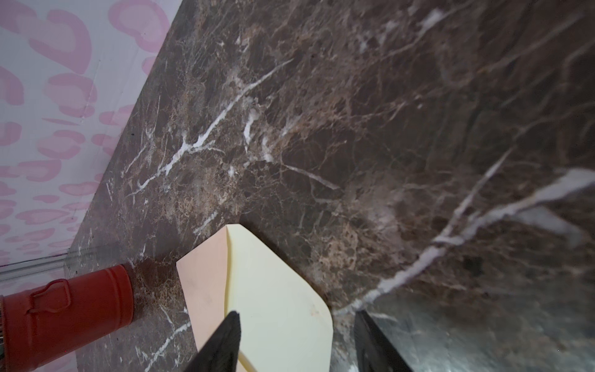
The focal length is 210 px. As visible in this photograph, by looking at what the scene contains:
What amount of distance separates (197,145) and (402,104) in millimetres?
186

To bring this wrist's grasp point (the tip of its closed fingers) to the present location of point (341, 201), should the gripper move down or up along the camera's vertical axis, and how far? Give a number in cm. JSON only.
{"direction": "up", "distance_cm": 4.2}

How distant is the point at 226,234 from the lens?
0.181 metres

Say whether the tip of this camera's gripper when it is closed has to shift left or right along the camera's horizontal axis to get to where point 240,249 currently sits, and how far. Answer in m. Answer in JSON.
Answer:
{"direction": "left", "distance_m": 0.044}

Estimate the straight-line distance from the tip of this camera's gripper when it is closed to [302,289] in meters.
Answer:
0.051

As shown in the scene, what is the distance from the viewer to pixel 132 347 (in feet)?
1.075

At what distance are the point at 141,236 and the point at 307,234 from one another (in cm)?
27.4

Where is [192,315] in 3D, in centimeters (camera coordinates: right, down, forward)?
(-11.2, 13.0, 22.4)

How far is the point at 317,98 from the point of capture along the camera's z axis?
13.5 cm

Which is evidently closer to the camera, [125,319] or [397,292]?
[397,292]

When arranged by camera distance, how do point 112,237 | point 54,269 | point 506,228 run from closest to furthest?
point 506,228 < point 112,237 < point 54,269

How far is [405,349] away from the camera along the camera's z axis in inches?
4.35

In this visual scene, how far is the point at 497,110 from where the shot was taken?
88mm

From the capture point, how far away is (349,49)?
12.2 cm

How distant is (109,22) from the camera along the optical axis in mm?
237

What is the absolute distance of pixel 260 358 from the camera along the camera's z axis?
169 mm

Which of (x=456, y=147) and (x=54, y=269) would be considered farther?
(x=54, y=269)

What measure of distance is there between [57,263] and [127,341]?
21.60 inches

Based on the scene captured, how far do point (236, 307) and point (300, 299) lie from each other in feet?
0.238

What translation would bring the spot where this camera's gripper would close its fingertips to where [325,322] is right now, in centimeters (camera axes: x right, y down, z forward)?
(2.0, 3.2, 4.1)

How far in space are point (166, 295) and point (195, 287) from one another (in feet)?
0.253

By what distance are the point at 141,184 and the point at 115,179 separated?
106 mm

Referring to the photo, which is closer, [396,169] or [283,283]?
[396,169]

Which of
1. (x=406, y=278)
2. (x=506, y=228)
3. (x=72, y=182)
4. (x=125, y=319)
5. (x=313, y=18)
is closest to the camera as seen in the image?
(x=506, y=228)

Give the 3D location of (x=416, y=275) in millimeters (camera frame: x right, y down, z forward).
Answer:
(61, 42, 107)

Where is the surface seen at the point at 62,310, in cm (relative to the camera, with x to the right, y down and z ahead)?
(-29.0, 14.4, 25.8)

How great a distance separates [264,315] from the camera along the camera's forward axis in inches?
6.48
